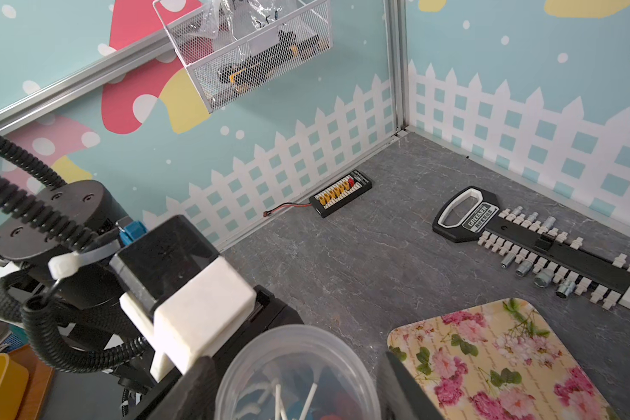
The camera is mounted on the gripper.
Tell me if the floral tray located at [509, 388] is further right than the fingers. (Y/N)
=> Y.
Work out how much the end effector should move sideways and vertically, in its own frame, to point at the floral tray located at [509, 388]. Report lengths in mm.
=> Right 282 mm, then down 266 mm.
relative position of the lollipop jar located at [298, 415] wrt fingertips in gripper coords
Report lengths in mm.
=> Right 1 mm, then down 11 mm, then back 4 mm.
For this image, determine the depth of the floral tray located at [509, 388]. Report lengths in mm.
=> 372 mm.
